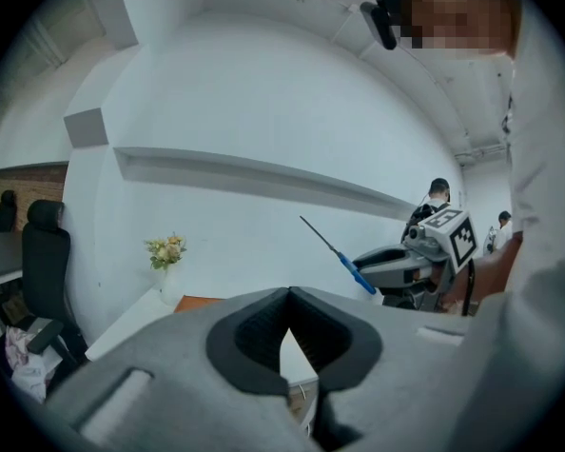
distance from camera to pixel (299,96): 67.3 cm
Distance (pixel (307,127), pixel (242,184)): 49.7 cm
nearer to lens (pixel (367,228) / pixel (307,127)): pixel (307,127)
depth reading for pixel (242,184): 80.2 cm
straight-line distance pixel (225,243) to pixel (367,228): 108.2 cm
measured depth of pixel (225,243): 79.7 cm
